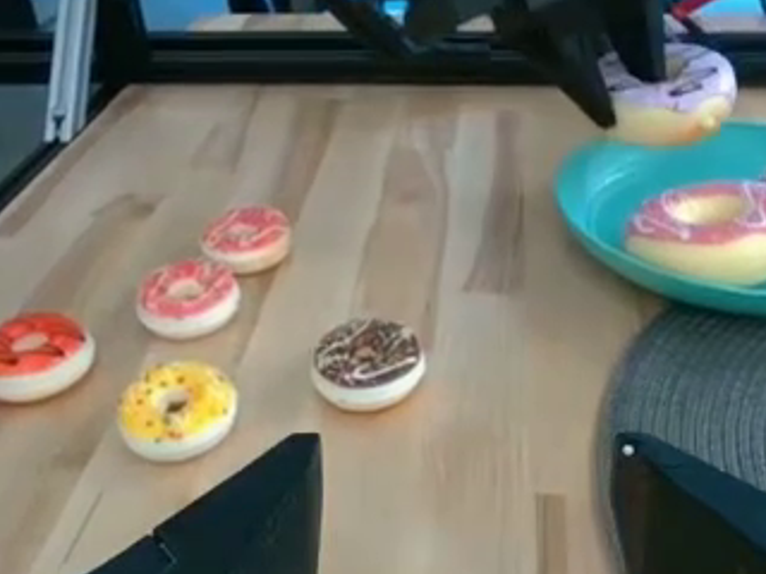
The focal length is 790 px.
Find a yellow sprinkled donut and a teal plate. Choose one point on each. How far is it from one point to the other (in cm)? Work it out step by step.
Yellow sprinkled donut: pixel (178, 410), depth ≈ 31.9 cm
Teal plate: pixel (613, 175), depth ≈ 46.5 cm
Offset in the image plane ≈ 25.0 cm
Depth offset = 46.5 − 31.9 = 14.6 cm
Distance = √(offset in the image plane² + depth offset²) = √(25.0² + 14.6²) = 29.0 cm
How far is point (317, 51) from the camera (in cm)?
63.5
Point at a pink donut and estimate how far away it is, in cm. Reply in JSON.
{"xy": [719, 230], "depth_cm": 35.2}
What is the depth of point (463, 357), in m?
0.36
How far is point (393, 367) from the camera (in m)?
0.33
